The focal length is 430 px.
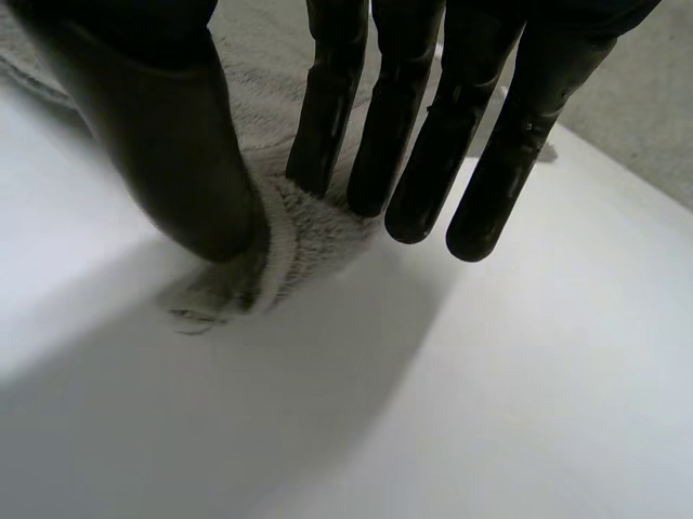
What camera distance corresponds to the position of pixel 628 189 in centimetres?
49.6

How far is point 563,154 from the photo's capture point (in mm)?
488

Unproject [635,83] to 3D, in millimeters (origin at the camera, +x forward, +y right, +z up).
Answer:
(521, 361, 213)

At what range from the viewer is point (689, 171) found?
1.740ft

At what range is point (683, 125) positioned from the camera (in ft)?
1.69

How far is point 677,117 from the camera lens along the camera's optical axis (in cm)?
51.5

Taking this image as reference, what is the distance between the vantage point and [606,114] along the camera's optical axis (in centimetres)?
54.8

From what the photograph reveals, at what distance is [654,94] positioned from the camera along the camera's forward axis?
0.52 m

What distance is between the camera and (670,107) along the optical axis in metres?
0.51

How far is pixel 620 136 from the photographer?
1.806ft
